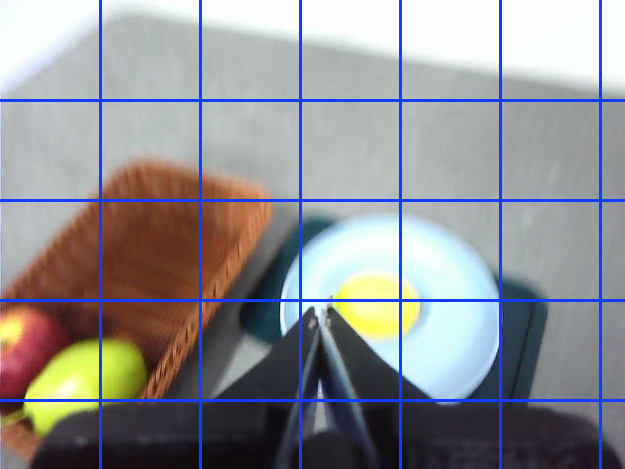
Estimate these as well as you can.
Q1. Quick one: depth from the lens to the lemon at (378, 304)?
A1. 372 millimeters

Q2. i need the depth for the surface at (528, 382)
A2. 372 millimeters

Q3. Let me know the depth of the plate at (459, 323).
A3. 403 millimeters

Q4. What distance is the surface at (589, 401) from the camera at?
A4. 365 millimeters

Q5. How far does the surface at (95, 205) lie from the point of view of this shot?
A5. 458 millimeters

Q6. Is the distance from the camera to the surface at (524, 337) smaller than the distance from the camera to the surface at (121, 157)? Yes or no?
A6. yes

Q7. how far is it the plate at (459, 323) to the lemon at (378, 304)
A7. 87 millimeters

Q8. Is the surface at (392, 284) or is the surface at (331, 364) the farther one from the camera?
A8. the surface at (392, 284)

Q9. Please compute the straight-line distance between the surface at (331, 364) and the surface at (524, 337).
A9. 352 millimeters

